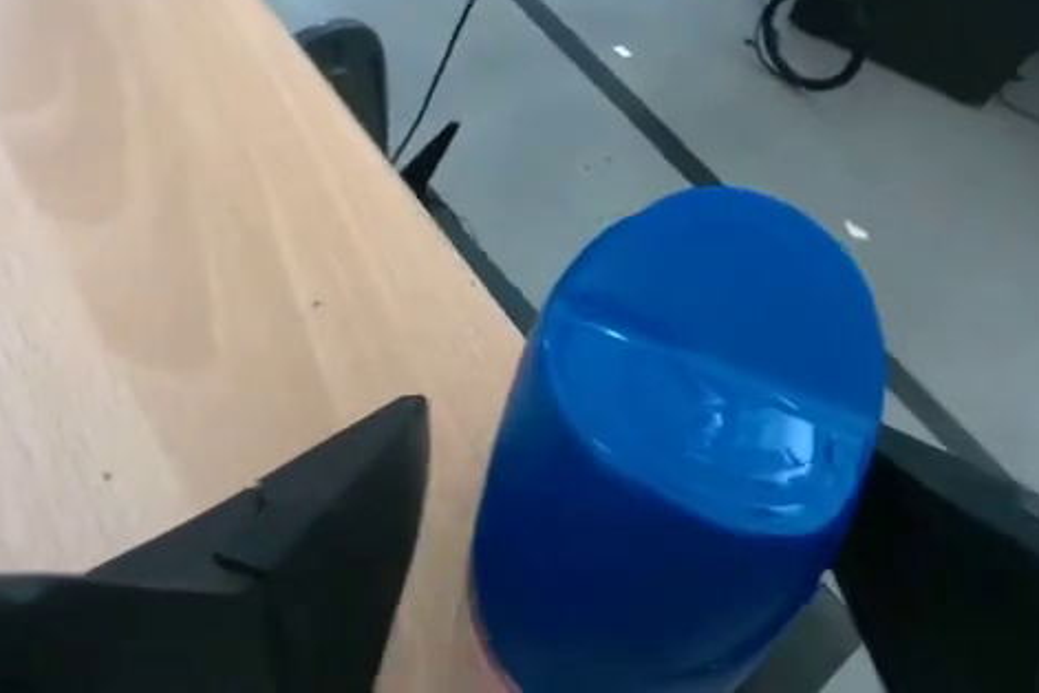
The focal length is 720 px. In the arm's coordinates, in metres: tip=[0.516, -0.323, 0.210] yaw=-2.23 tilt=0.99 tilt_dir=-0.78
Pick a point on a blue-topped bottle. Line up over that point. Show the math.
Blue-topped bottle: at (702, 396)
Going straight down, the gripper lands at: (625, 421)
Error right in the picture ≈ 0.000 m
Error up in the picture ≈ -0.011 m (measured parallel to the ground, though from here the point appears above the landing spot)
Picture right, in the arm's axes = (cos(yaw), sin(yaw)) = (cos(-2.23), sin(-2.23)) = (-0.612, -0.790)
Picture up, in the arm's axes = (-sin(yaw), cos(yaw)) = (0.790, -0.612)
Move = error right × picture right + error up × picture up = 0.000 × (-0.612, -0.790) + (-0.011) × (0.790, -0.612) = (-0.009, 0.007) m
Target = tip + move = (0.516, -0.323) + (-0.009, 0.007) = (0.507, -0.316) m
Length of the move = √((-0.009)² + 0.007²) = 0.011 m
Lined up before moving (within 0.02 m)? 0.011 < 0.02, so yes
